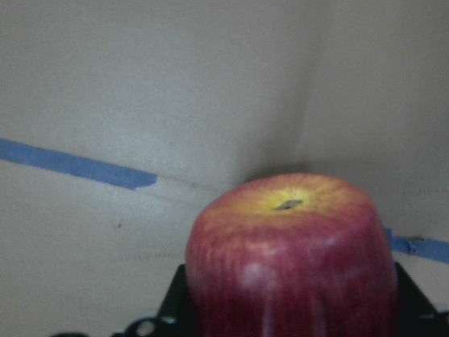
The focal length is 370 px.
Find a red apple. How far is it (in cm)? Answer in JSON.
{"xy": [288, 256], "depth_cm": 12.1}
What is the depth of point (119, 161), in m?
0.171
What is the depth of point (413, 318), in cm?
11.7
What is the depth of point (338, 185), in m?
0.161
